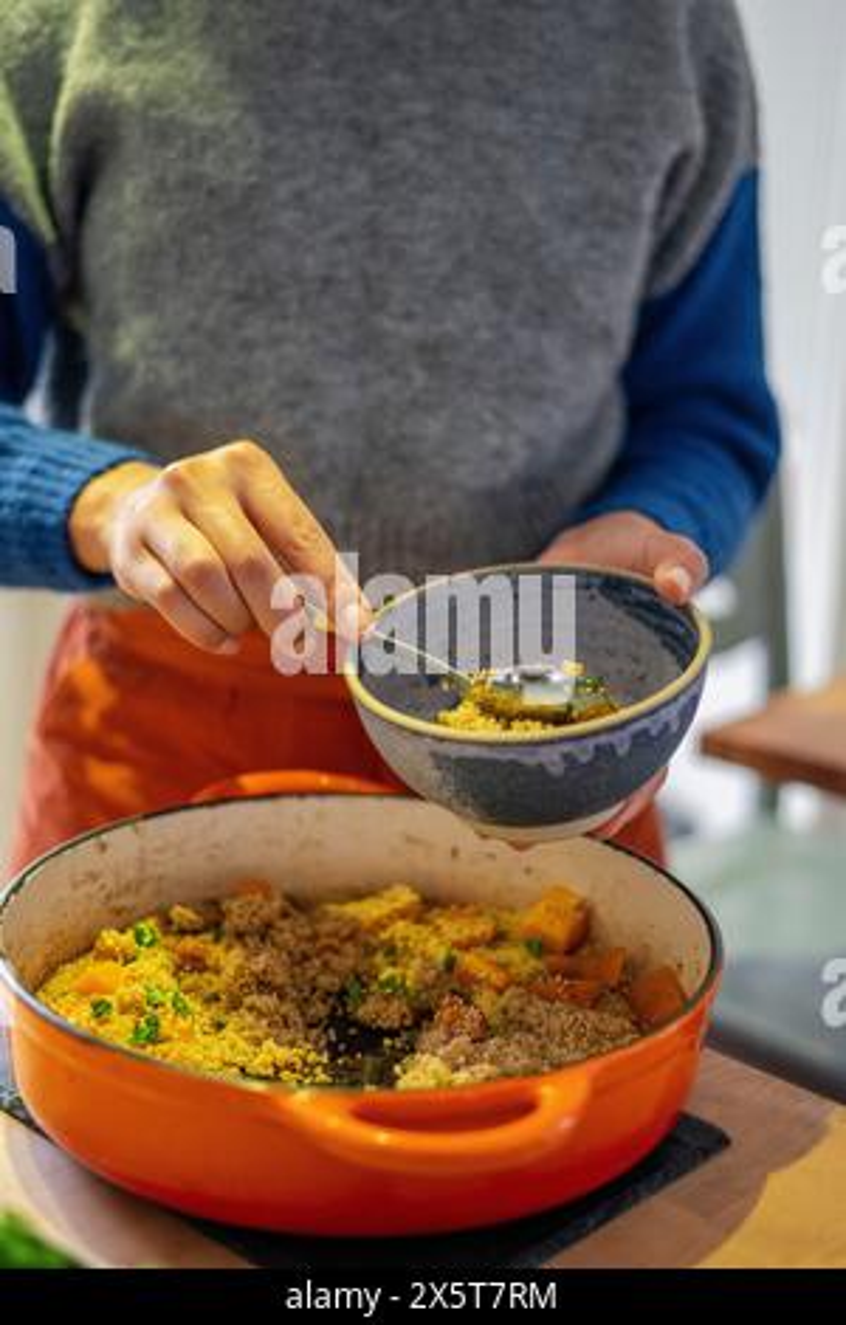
Q1. I'm about to grab the speckled blue bowl at 559,756. How wide is it? I need it in centimeters.
A1. 14.0

Q2. distance the spoon at 497,683 and the speckled blue bowl at 559,756
I need it in centimeters.
A2. 10.9

